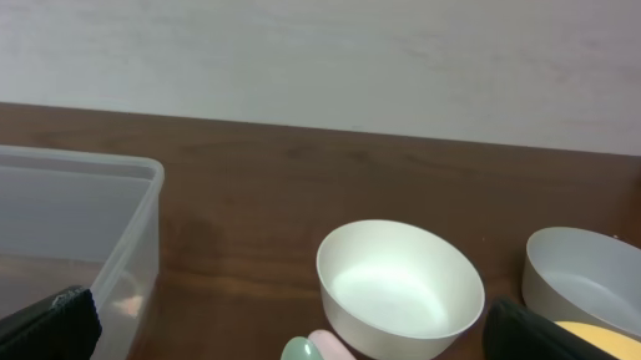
**Before I do anything, I need to know how wide the white bowl at <403, 292> is. A rough figure will do.**
12 centimeters

